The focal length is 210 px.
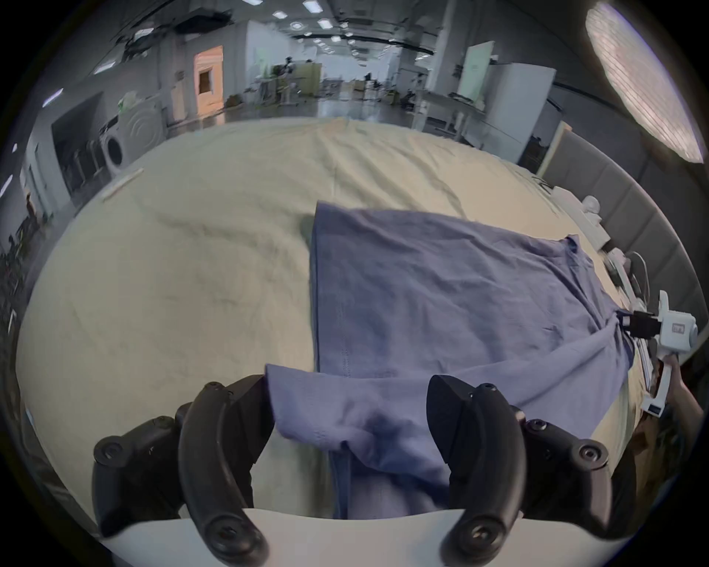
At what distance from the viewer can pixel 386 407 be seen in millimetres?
119

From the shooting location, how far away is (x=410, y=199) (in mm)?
274

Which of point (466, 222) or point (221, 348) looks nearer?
point (221, 348)

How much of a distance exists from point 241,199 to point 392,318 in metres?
0.24

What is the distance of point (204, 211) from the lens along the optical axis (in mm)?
215

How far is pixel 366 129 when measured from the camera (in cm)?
52.5

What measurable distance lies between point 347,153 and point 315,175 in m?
0.13

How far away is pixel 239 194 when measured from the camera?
0.789 feet

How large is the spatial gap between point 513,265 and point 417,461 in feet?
0.84

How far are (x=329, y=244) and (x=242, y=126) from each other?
2.392 ft

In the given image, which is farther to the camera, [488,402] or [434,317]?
[434,317]

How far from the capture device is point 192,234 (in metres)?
0.19

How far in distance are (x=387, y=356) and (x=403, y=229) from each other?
135 mm

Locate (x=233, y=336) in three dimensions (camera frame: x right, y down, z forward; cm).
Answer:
(-9.0, 3.8, 13.5)

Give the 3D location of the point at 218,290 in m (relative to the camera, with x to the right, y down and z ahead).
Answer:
(-0.117, 0.005, 0.155)

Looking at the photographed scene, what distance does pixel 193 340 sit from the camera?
0.13 metres

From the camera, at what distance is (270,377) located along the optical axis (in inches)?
4.18

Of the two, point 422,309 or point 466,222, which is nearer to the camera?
point 422,309

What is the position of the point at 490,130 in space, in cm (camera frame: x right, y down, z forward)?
(212.4, -241.0, 222.6)

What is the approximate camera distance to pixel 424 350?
0.15 meters

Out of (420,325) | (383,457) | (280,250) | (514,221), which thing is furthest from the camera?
(514,221)

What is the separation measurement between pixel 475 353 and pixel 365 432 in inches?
4.21

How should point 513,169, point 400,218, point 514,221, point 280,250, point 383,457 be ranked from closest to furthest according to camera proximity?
1. point 383,457
2. point 280,250
3. point 400,218
4. point 514,221
5. point 513,169
